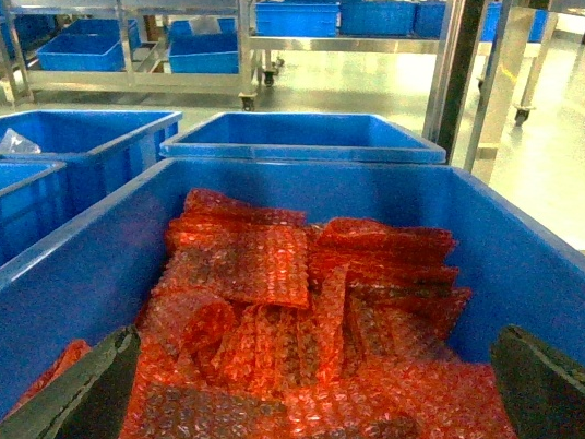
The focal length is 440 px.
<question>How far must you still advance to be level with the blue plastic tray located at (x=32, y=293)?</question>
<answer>Something like 125 millimetres.</answer>
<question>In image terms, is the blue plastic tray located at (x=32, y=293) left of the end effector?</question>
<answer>yes</answer>
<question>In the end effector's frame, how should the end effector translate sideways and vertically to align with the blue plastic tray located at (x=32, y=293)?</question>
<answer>You'd move 150 millimetres left and 84 millimetres down.</answer>
